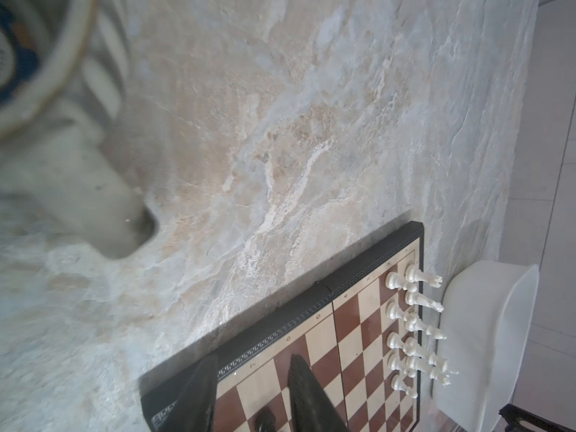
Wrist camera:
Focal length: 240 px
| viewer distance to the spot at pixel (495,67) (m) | 0.374 |
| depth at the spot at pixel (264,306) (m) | 0.179 |
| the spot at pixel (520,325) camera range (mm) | 434 |
